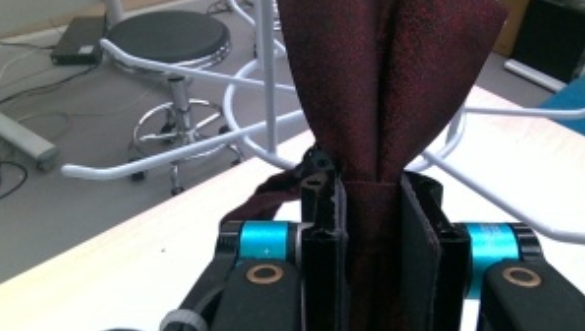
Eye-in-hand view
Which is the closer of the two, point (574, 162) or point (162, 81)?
point (574, 162)
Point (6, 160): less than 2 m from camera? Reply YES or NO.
YES
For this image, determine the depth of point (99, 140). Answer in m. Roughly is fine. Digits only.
1.6
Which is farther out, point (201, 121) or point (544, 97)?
point (544, 97)
